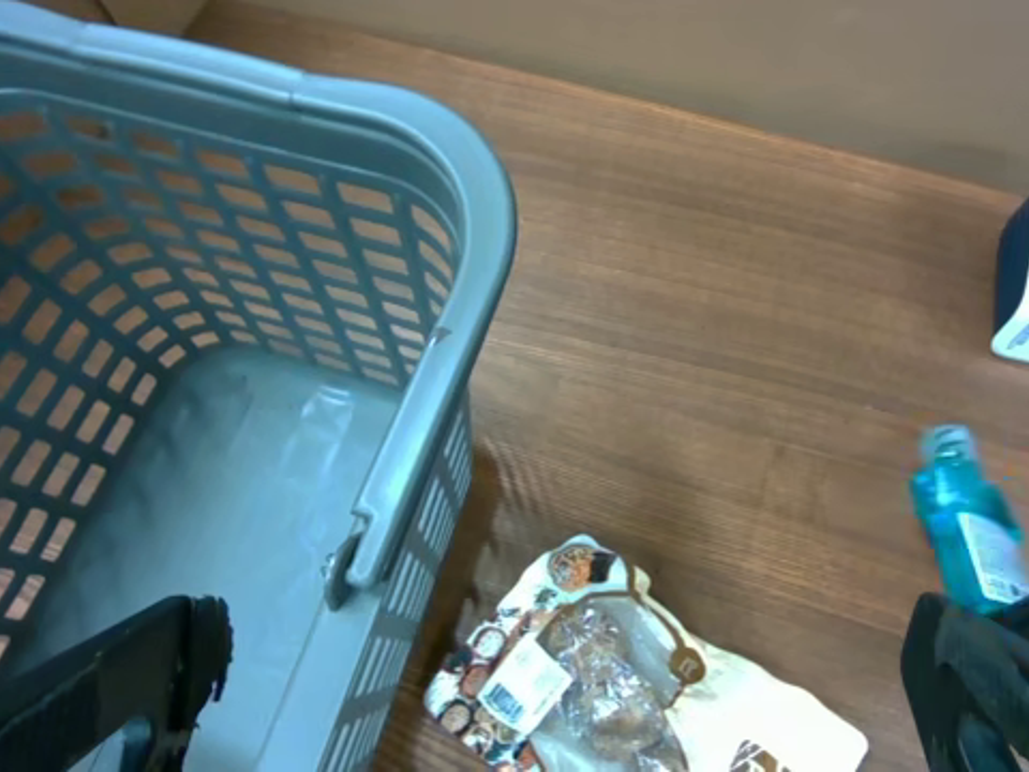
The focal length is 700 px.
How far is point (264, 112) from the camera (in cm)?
27.6
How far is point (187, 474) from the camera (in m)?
0.475
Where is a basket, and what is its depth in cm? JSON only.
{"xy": [194, 228], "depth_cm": 37.3}
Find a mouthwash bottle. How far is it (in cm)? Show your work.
Position in the image: (959, 502)
Edge pixels: (926, 533), (1004, 503)
Size in the image = sqrt((1004 - 926)**2 + (533 - 503)**2) = 84 px
Actual size ~ 5.3 cm
Depth = focal length * actual size / size in the image = 700 * 5.3 / 84 = 44.2 cm
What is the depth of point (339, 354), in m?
0.463
